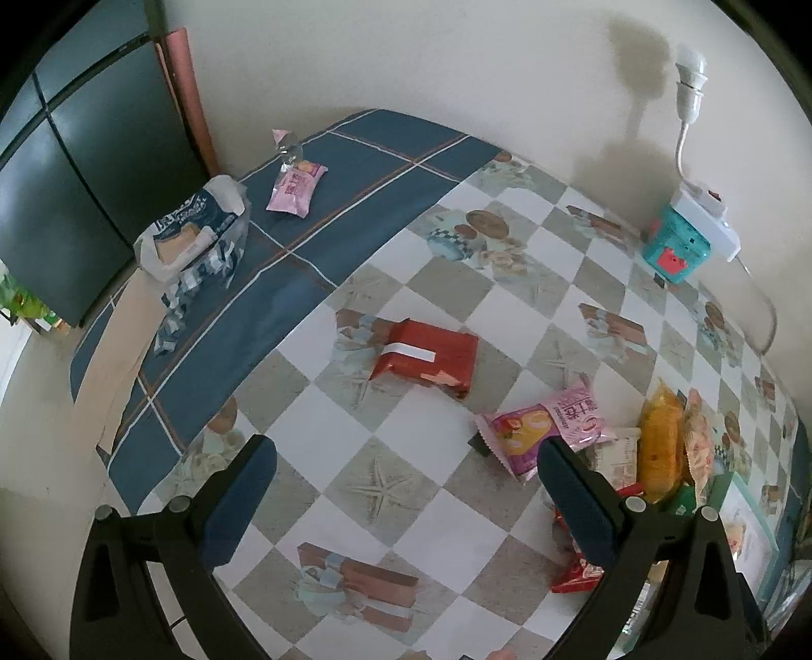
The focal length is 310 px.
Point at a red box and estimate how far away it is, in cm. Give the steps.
Position in the image: (429, 358)
Endpoints: (384, 347), (474, 366)
Span in pixels = sqrt((474 - 384)**2 + (366 - 347)**2) = 92 px
Real span ~ 7.0 cm
Distance from the camera = focal length * real span / span in pixels = 310 * 7.0 / 92 = 23.6 cm
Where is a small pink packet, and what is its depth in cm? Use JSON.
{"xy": [297, 186], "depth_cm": 31.4}
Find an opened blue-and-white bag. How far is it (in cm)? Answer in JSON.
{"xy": [196, 234], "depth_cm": 28.0}
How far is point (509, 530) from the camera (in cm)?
20.2
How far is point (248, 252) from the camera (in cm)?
30.9
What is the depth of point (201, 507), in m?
0.06
